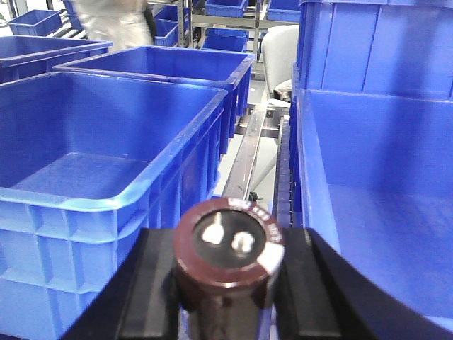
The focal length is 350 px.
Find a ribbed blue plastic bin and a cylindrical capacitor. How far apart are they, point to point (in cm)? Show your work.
Ribbed blue plastic bin: at (95, 170), depth: about 63.3 cm
Cylindrical capacitor: at (230, 251), depth: about 8.7 cm
Gap in the image plane: about 24.0 cm
Depth gap = 63.3 - 8.7 = 54.6 cm
Distance = sqrt(gap in the image plane^2 + depth gap^2) = sqrt(24.0^2 + 54.6^2) = 59.6 cm
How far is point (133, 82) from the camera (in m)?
0.61
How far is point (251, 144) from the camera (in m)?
0.75
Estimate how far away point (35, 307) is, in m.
0.28
